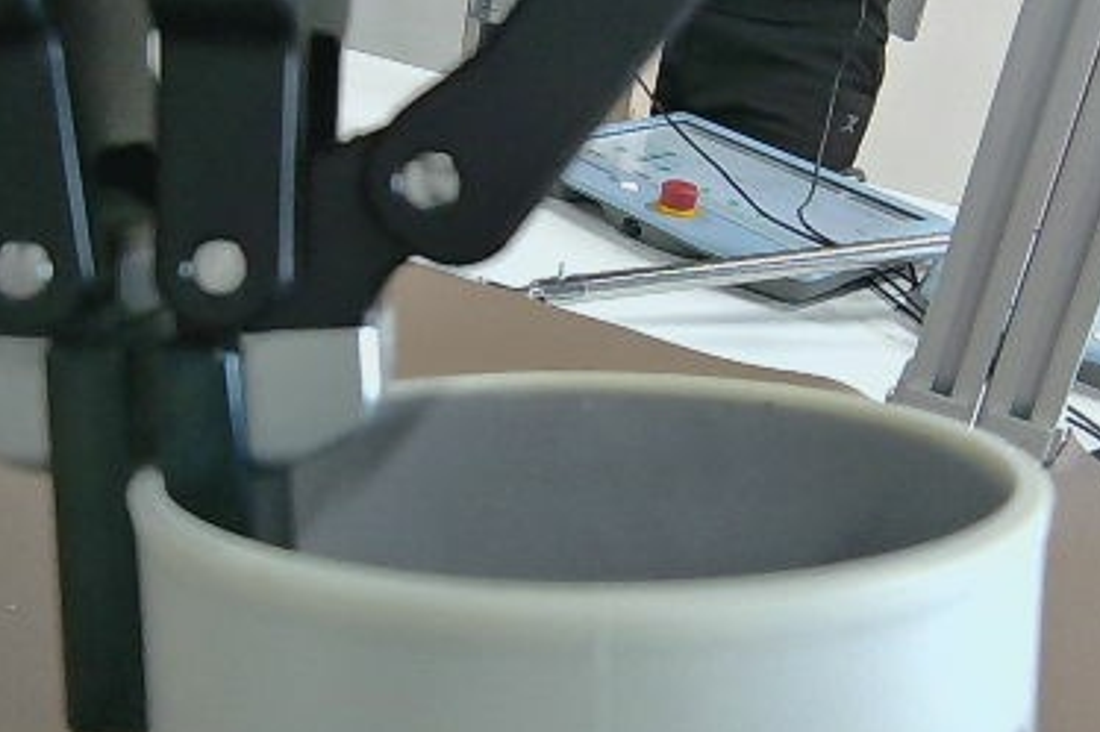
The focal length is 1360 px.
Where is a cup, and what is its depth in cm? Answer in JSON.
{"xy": [625, 674], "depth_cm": 9.4}
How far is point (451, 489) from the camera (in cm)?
15.9
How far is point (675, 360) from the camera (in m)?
0.632
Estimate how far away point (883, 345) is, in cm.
93.6
